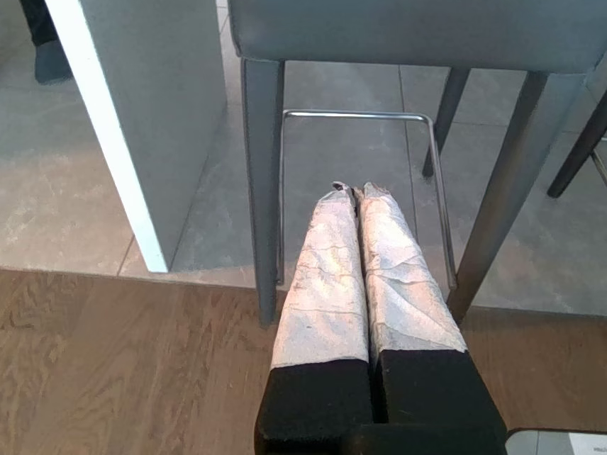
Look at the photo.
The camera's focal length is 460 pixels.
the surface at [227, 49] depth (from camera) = 1471 millimeters
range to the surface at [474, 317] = 861 millimeters
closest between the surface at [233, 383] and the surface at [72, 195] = the surface at [233, 383]
